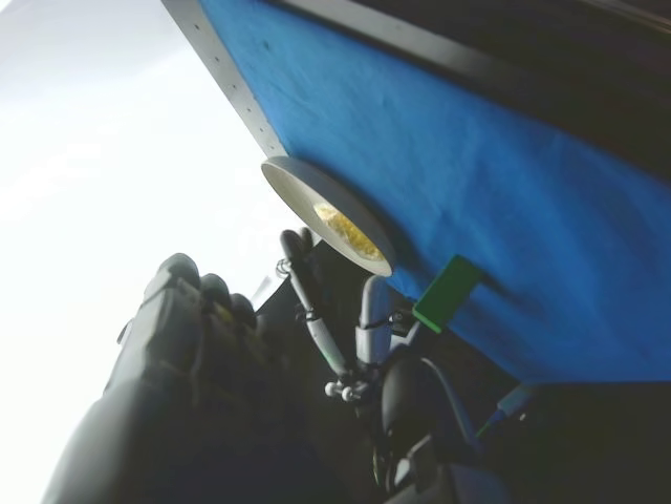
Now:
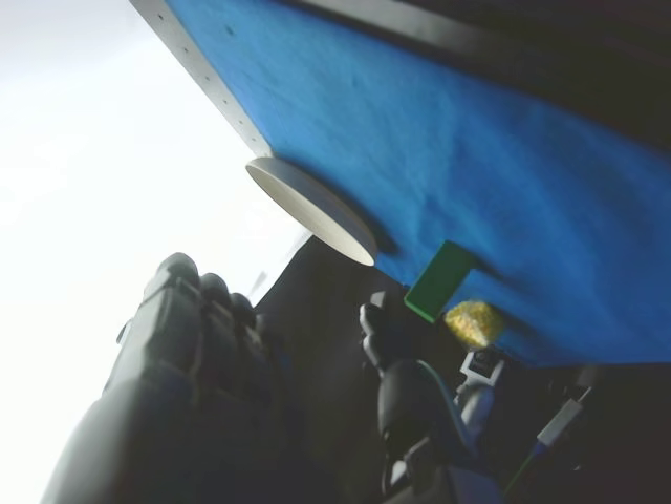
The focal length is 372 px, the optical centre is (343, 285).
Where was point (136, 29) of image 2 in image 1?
[171, 38]
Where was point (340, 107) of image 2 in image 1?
[366, 123]
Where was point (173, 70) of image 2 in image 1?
[201, 77]
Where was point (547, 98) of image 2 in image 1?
[567, 130]
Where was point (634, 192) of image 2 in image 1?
[641, 219]
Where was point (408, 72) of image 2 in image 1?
[438, 98]
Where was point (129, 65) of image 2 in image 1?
[161, 70]
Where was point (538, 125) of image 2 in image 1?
[556, 153]
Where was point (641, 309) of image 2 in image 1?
[640, 328]
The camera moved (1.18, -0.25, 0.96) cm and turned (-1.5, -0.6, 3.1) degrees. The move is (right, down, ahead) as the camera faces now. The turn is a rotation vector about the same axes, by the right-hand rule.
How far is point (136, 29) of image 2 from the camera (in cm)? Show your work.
In image 1: (171, 38)
Lens distortion: too large to triangulate
Depth ~ 25.0 cm
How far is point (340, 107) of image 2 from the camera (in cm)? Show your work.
In image 1: (366, 123)
Lens distortion: small
With the camera's turn undone = (366, 123) rotated by (1.5, 0.6, -3.1) degrees = (361, 110)
Shift in x = 361 - 340 = 21 px
Pixels from centre = 361 - 343 = 18 px
Depth = (focal length * move right - pixels from centre * move ahead) / shift = (372 * 1.18 - 18 * 0.96) / 21 = (438.96 - 17.28) / 21 = 421.68 / 21 = 20.1 cm
